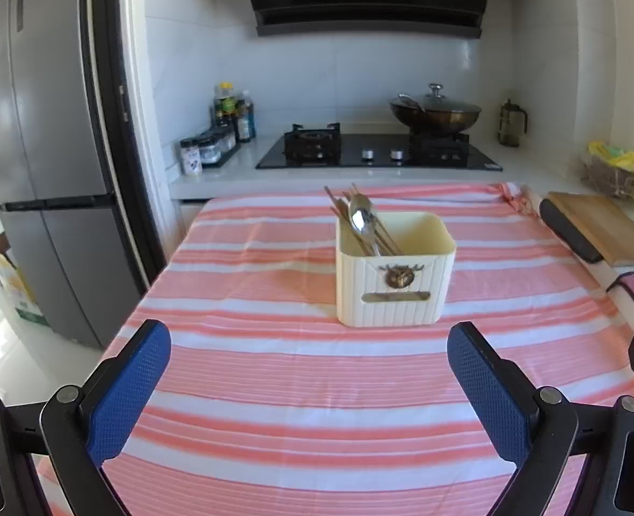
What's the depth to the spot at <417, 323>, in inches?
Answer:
Looks like 18.3 in.
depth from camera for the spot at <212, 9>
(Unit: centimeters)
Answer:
About 100.1 cm from the camera.
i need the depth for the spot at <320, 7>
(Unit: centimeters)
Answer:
It's about 93.7 cm away.
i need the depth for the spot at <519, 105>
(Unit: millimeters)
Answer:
Around 1069 mm.
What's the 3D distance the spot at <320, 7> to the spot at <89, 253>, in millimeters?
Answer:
It comes to 1214 mm.
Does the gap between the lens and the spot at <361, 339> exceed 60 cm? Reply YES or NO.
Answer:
NO.
